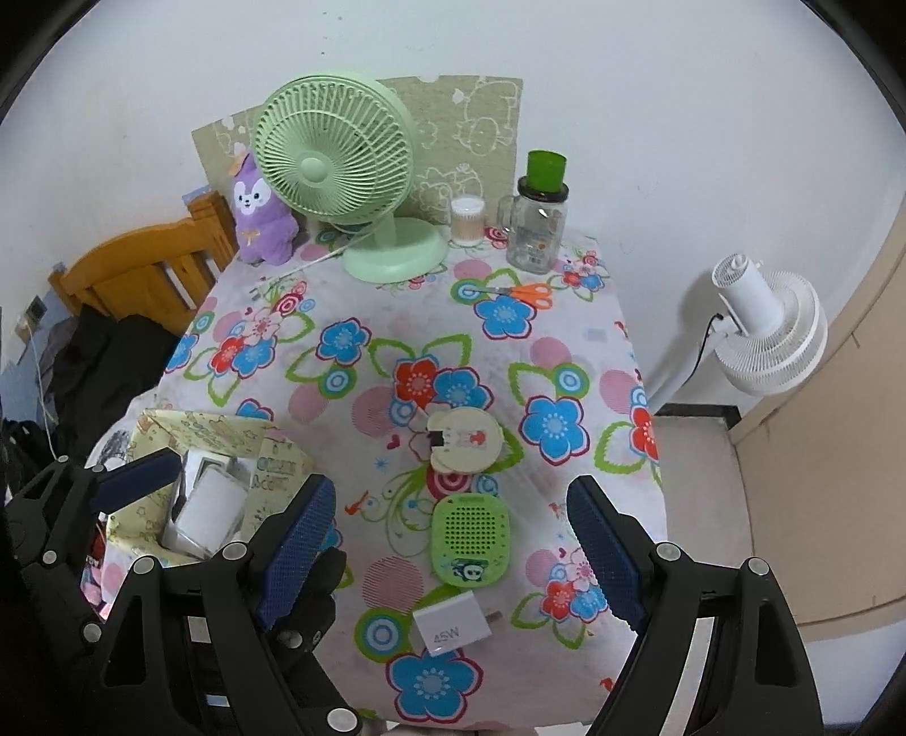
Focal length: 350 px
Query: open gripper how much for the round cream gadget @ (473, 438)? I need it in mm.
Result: A grasp on the round cream gadget @ (473, 438) requires a jaw opening of about 61 millimetres.
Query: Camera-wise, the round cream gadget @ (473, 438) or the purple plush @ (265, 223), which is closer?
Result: From the camera's viewpoint, the closer of the round cream gadget @ (473, 438) and the purple plush @ (265, 223) is the round cream gadget.
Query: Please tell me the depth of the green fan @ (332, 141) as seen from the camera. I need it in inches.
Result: The range from the camera to the green fan @ (332, 141) is 10.9 inches.
